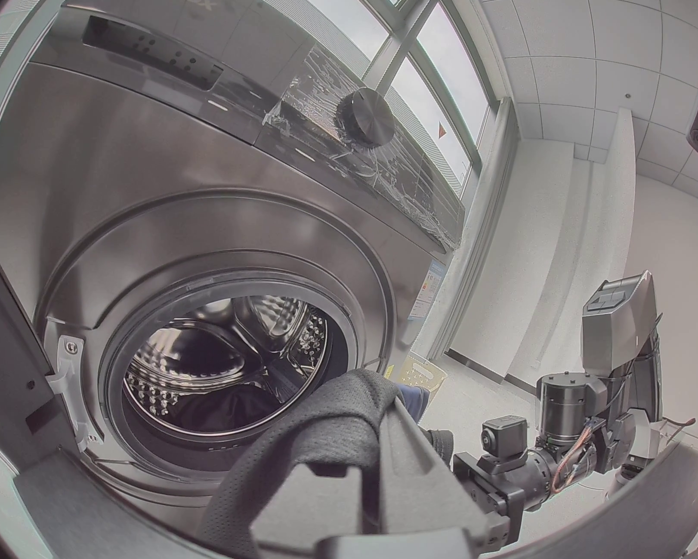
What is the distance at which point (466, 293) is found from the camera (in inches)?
80.31

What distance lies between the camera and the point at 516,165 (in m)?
2.05

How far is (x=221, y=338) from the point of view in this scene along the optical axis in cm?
47.4

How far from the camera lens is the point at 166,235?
0.14 m

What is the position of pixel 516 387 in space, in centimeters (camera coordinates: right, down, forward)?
(177.2, 117.9, 187.5)

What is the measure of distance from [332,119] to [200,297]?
183 mm

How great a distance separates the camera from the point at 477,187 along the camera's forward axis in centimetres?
179.1

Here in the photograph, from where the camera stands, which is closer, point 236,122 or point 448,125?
point 236,122

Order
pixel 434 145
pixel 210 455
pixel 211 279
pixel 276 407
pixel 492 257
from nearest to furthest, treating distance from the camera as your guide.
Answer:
pixel 211 279 < pixel 210 455 < pixel 276 407 < pixel 434 145 < pixel 492 257

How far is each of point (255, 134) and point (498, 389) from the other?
246.8 centimetres

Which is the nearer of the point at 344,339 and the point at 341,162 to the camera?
the point at 341,162

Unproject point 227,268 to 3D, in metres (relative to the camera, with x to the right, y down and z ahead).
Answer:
(-0.101, -0.009, 0.174)

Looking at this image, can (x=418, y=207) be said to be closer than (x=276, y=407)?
Yes

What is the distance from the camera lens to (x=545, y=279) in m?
1.75

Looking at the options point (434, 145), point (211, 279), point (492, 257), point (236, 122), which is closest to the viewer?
point (236, 122)

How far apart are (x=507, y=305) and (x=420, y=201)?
2.31 metres

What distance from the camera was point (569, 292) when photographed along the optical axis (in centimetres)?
162.8

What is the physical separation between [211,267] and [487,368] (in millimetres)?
2565

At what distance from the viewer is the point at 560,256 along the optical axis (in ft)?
5.62

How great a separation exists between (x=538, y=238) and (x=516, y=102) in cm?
154.2

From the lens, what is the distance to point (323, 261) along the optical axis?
236mm

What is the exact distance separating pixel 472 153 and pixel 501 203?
73.2 centimetres

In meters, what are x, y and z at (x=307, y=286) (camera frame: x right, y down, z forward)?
(-0.042, 0.007, 0.227)
